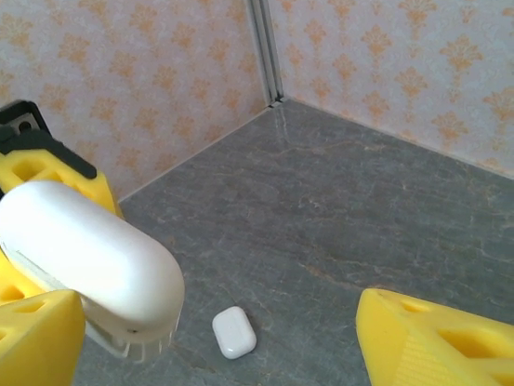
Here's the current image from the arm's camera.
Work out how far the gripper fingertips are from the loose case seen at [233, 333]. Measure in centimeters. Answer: 37.6 cm.
